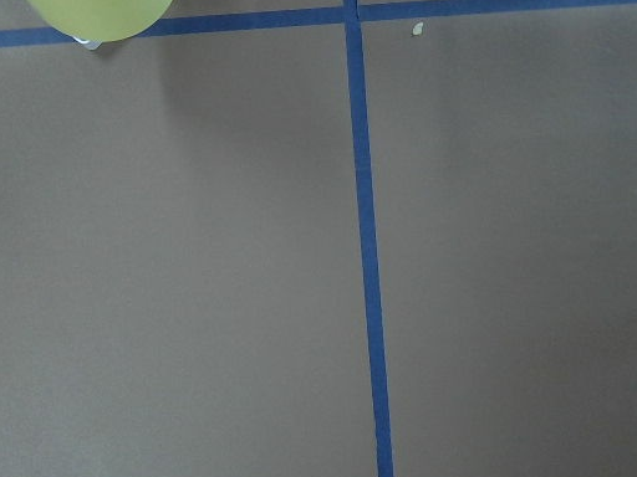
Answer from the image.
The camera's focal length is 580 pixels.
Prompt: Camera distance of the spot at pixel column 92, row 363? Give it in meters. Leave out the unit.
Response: 0.350

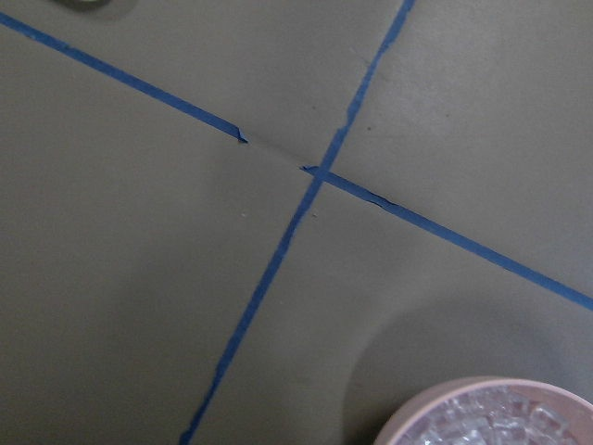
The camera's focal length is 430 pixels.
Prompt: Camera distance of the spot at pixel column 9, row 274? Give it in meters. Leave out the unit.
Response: 0.375

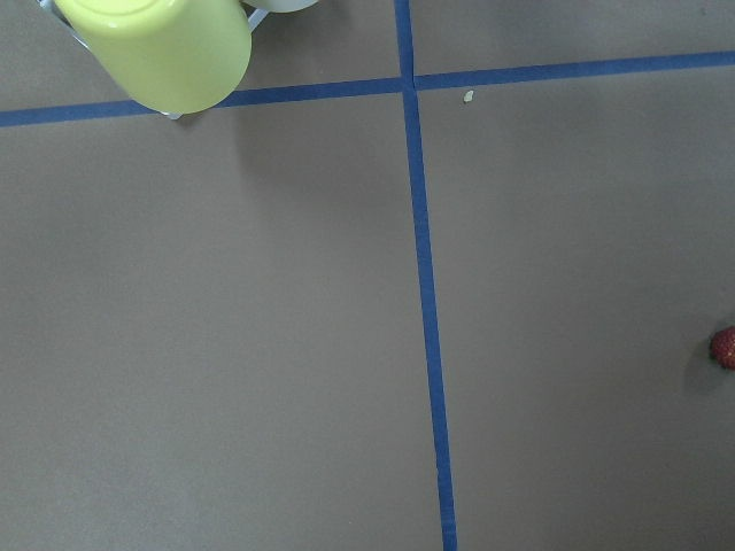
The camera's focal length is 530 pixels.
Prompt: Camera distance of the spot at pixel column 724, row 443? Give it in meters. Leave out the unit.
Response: 0.378

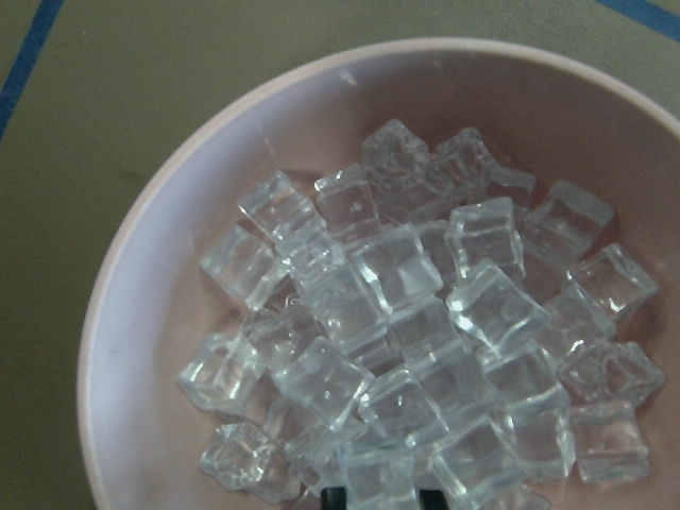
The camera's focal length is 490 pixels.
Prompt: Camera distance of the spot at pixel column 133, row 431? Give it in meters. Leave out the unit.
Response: 0.160

